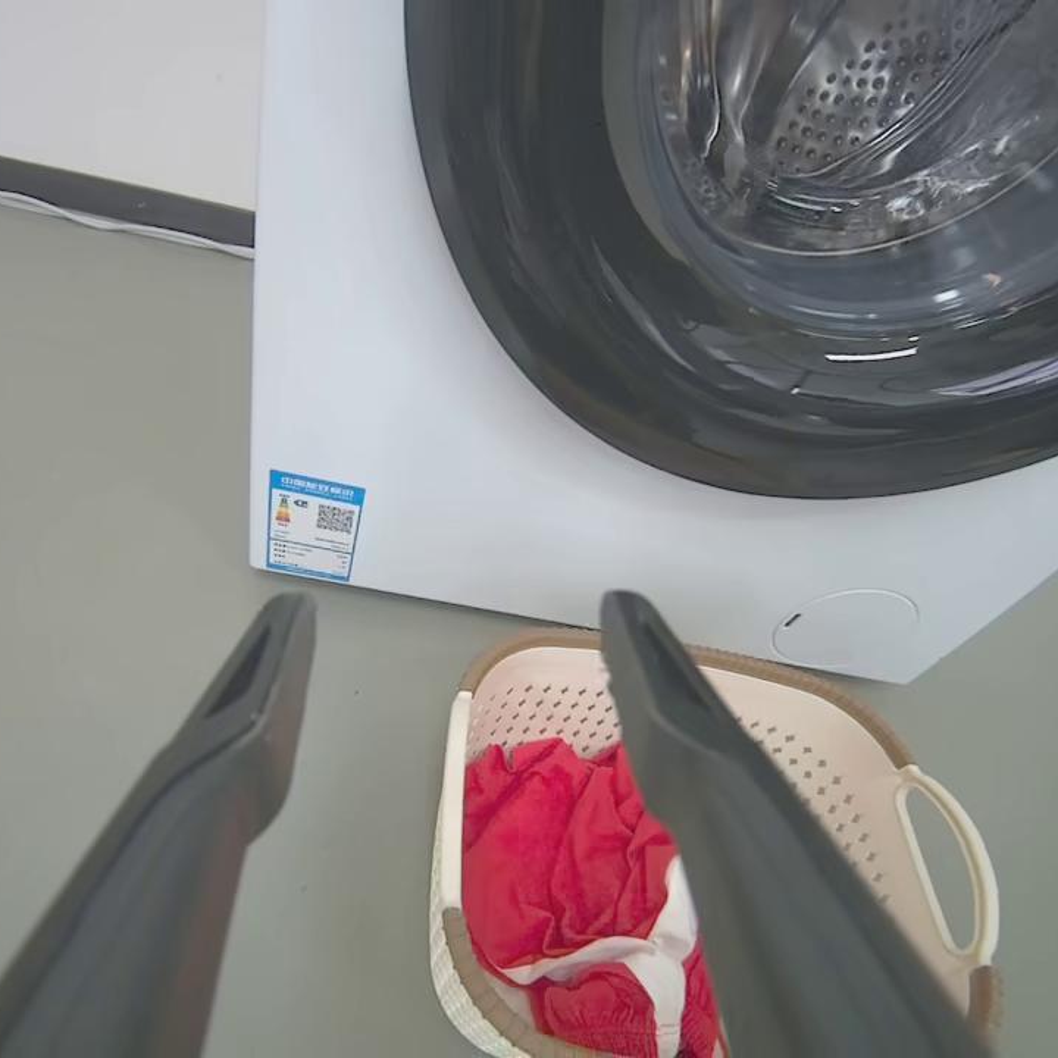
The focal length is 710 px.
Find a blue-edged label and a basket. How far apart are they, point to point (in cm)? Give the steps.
Blue-edged label: at (318, 504), depth ≈ 51.2 cm
Basket: at (534, 692), depth ≈ 45.3 cm
Difference across the image ≈ 19.2 cm
Depth difference = 51.2 − 45.3 = 5.9 cm
Straight-line distance = √(difference across the image² + depth difference²) = √(19.2² + 5.9²) = 20.1 cm
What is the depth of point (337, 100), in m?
0.31
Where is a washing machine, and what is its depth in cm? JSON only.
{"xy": [775, 291], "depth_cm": 38.7}
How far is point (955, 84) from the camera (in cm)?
33.5
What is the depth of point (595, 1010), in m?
0.36
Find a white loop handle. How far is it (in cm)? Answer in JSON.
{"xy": [977, 952], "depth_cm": 35.5}
